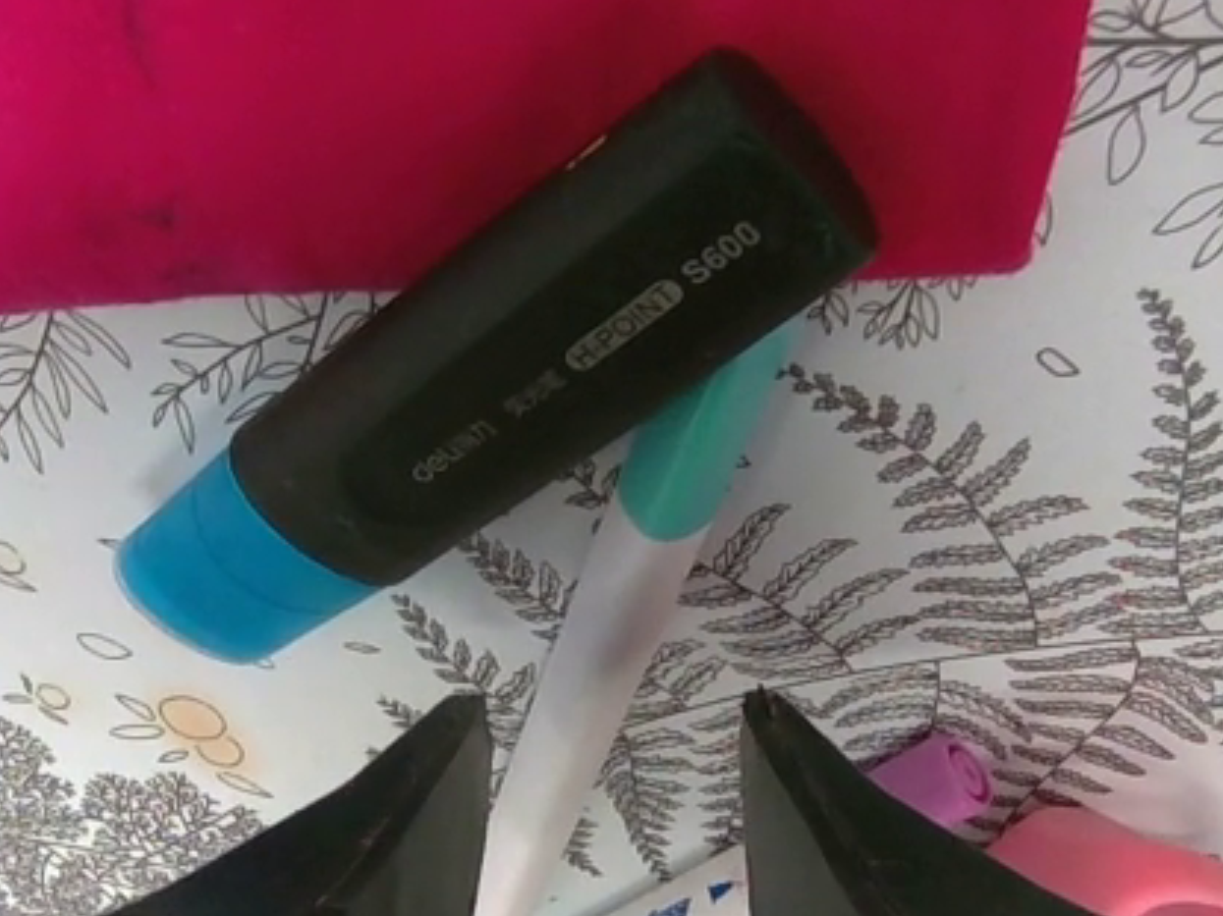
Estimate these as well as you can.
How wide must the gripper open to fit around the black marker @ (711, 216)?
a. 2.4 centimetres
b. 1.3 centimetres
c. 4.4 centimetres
a
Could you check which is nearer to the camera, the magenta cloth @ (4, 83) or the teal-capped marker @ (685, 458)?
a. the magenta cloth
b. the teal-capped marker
a
